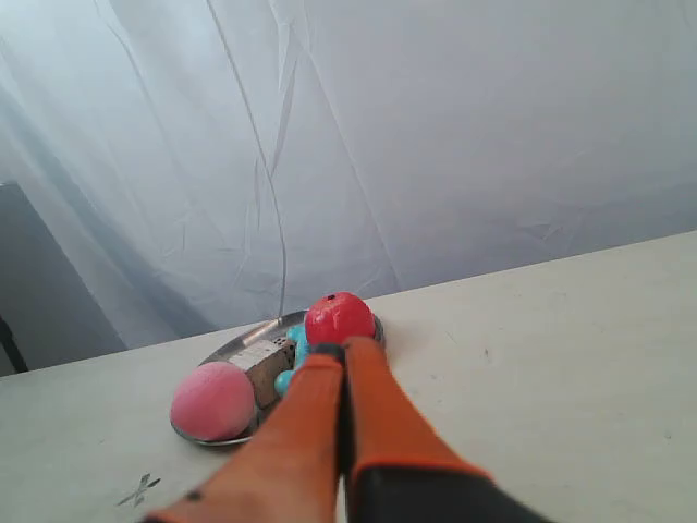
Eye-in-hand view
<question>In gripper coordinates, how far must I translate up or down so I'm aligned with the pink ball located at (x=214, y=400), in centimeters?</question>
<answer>25.8 cm down</answer>
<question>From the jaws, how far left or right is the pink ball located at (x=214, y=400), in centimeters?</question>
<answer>12.5 cm to the left</answer>
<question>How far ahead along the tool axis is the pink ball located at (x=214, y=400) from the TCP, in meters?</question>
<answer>0.337 m</answer>
